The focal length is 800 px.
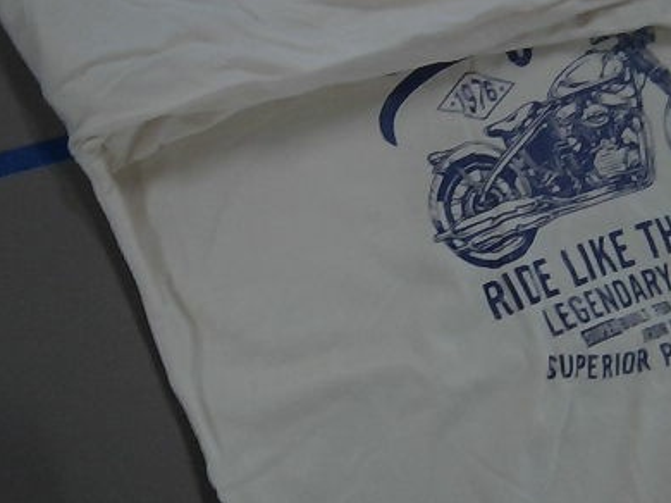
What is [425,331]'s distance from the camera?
1.064 ft

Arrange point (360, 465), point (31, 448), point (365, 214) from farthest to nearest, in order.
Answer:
point (365, 214) > point (360, 465) > point (31, 448)

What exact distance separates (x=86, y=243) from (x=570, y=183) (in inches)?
8.18

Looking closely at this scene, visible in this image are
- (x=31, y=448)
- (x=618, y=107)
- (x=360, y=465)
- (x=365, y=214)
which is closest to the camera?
(x=31, y=448)

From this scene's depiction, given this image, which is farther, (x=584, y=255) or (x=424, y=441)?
(x=584, y=255)

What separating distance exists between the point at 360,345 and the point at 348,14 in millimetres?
144

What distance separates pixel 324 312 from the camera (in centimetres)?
31.7

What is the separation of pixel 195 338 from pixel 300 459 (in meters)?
0.061

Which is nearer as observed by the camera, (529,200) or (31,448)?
(31,448)

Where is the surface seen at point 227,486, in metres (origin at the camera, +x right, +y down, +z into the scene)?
(-0.040, 0.088, 0.294)

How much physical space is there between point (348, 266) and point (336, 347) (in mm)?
33

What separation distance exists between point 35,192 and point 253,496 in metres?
0.145

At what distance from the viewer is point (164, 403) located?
302mm

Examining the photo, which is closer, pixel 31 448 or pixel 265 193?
pixel 31 448

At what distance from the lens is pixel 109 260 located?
0.309 m

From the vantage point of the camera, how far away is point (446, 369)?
322 millimetres

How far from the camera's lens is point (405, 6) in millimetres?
361

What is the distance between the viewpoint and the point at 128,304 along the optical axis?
307mm

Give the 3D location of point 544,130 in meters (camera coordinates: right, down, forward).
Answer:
(0.092, -0.053, 0.363)

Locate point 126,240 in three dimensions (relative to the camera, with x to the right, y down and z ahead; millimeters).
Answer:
(-82, -4, 308)

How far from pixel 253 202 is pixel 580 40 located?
171 mm

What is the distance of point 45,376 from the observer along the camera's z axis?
29.4 centimetres

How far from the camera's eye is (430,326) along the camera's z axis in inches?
12.82
